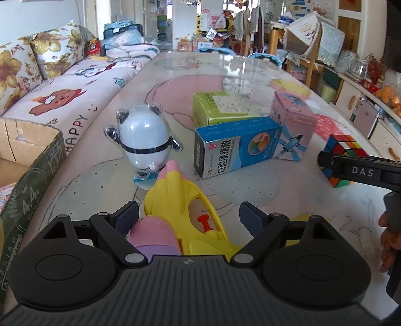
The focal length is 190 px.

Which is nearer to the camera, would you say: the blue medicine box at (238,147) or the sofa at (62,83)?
The blue medicine box.
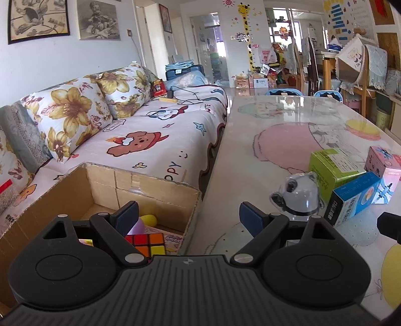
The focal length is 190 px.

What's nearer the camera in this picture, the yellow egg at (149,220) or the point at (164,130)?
The yellow egg at (149,220).
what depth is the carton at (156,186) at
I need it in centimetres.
22.8 centimeters.
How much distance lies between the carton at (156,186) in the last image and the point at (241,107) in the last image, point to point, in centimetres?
53.7 centimeters.
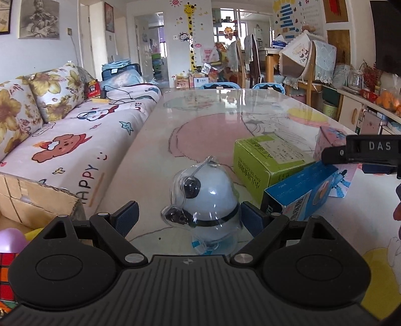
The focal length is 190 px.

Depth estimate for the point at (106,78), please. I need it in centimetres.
148.9 centimeters.
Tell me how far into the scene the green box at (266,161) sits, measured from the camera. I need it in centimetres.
18.7 centimeters.
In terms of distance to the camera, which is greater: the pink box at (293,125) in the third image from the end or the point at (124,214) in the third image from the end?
The pink box at (293,125) in the third image from the end.
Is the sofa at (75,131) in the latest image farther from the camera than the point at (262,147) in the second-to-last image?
Yes.
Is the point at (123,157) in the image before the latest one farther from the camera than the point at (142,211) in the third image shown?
Yes.
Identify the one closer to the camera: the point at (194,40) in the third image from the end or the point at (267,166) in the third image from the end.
The point at (267,166) in the third image from the end.
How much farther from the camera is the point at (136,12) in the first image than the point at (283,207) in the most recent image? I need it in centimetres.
257.3 centimeters.
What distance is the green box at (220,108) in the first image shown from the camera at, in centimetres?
19.9 centimeters.
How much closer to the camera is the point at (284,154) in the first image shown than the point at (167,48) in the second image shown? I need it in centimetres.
224.8 centimeters.
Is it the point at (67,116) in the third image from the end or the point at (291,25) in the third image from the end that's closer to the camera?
The point at (67,116) in the third image from the end.
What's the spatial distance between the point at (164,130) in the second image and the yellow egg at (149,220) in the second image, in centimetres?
63.5 centimeters.
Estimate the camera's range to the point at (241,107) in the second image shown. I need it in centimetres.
65.7 centimeters.
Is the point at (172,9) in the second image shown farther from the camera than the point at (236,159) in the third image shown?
Yes.
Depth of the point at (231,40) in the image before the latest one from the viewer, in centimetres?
316.8 centimeters.
